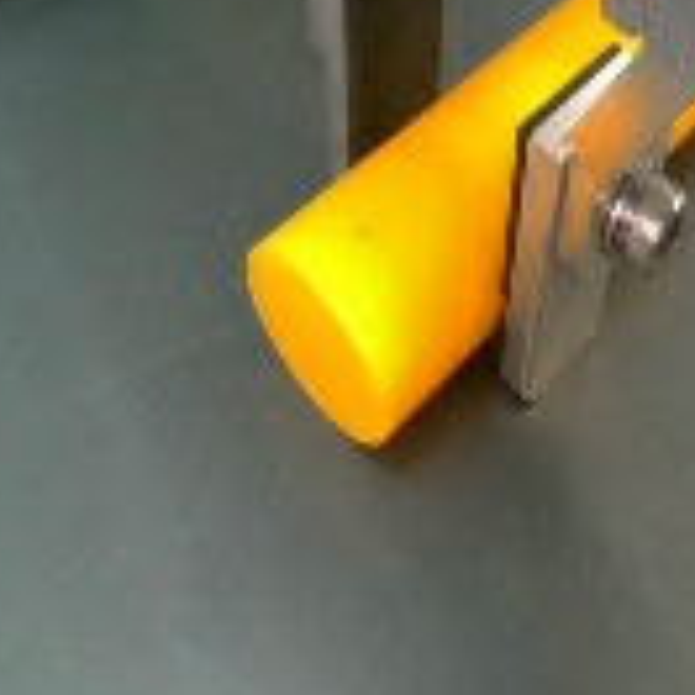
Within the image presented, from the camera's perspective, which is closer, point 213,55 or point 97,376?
point 97,376

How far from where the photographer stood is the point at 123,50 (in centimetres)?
19.1

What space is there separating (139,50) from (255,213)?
0.050 meters

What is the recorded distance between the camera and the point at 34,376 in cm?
14.4

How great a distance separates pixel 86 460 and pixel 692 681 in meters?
0.096

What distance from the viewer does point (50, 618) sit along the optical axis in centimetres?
12.1

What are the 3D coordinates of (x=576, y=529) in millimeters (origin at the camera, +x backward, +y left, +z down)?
(-125, -36, 21)

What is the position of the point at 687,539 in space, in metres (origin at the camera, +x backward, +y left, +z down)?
(-0.123, -0.052, 0.022)

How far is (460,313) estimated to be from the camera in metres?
0.134

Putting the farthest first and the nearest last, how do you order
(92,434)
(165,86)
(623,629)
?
(165,86)
(92,434)
(623,629)

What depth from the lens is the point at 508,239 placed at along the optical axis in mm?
136

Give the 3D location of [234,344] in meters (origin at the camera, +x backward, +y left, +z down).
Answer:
(-0.146, 0.019, 0.000)

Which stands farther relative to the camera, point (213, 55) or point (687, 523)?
point (213, 55)

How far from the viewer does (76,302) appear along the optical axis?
0.153m

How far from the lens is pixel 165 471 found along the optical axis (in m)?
0.133

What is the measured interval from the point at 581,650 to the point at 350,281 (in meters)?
0.054

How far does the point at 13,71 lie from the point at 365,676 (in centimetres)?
13.2

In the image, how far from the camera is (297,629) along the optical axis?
118 millimetres

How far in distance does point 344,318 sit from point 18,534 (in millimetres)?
56

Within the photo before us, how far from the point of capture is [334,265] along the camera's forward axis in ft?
0.421

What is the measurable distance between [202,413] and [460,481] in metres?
0.044

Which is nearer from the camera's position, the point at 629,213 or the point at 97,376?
the point at 629,213

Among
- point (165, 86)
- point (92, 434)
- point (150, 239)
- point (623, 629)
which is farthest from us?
point (165, 86)
